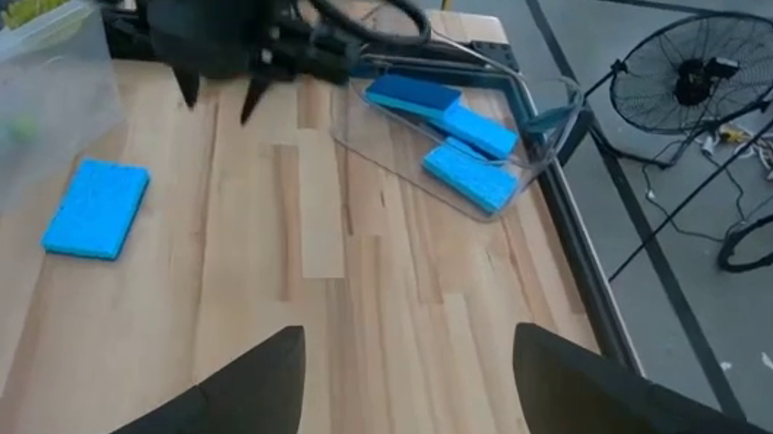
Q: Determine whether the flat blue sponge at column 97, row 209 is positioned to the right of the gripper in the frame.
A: no
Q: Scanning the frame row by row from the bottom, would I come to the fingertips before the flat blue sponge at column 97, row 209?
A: yes
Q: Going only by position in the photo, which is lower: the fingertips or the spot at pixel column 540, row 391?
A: the spot at pixel column 540, row 391
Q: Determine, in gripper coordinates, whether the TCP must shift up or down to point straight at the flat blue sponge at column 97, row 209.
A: down
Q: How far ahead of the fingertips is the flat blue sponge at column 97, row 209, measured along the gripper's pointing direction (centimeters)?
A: 33.5
